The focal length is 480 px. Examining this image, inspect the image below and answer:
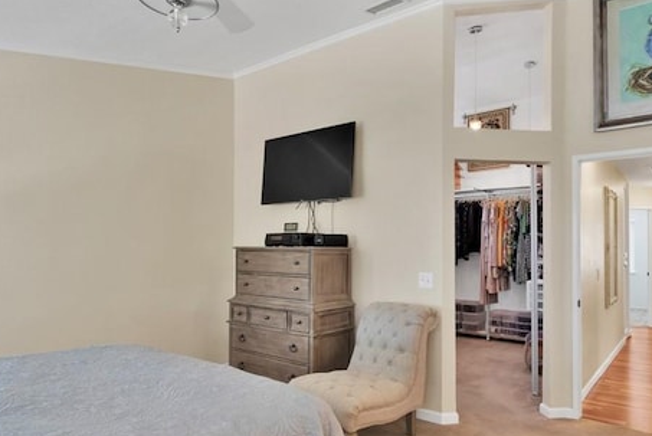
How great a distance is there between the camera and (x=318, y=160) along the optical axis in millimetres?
4380

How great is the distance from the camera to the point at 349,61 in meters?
4.29

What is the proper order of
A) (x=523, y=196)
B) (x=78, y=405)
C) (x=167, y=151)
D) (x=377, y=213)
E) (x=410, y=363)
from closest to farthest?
(x=78, y=405)
(x=410, y=363)
(x=377, y=213)
(x=167, y=151)
(x=523, y=196)

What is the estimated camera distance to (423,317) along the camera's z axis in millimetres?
3446

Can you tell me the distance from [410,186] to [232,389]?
2.45 meters

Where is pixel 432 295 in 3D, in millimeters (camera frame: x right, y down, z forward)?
(816, 594, 3646)

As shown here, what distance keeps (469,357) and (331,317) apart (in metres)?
2.53

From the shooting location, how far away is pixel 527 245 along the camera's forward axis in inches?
239

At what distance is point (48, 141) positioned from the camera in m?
4.39

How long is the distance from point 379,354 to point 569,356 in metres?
1.47

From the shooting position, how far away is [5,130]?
423cm

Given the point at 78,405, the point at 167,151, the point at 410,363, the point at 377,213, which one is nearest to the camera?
the point at 78,405

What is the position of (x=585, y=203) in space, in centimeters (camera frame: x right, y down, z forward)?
(226, -12, 414)

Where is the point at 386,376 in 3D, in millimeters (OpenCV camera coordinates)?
(428, 1113, 3354)

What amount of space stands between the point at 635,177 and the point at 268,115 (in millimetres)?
5029

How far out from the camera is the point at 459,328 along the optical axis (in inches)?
272

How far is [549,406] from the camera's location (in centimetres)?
361

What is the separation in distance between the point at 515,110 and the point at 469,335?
127 inches

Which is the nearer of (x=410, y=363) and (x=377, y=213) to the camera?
(x=410, y=363)

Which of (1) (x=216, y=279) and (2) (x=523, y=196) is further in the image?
(2) (x=523, y=196)

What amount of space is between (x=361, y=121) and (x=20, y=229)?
3.05 m

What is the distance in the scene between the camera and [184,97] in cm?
509
